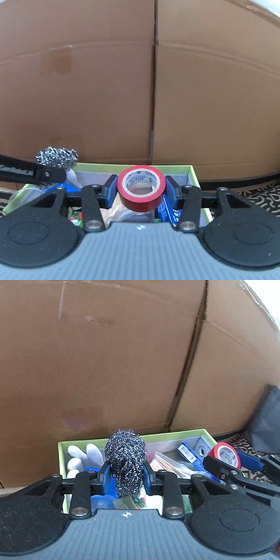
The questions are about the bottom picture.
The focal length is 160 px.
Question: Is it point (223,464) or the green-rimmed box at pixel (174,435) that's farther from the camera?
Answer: the green-rimmed box at pixel (174,435)

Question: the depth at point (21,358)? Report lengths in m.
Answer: around 0.131 m

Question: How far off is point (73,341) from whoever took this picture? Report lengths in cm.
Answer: around 15.4 cm

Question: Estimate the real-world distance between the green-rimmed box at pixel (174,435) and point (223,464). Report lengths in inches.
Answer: around 5.2 in

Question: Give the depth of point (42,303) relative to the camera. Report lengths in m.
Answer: around 0.110 m

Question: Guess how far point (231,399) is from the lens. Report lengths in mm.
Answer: around 384 mm

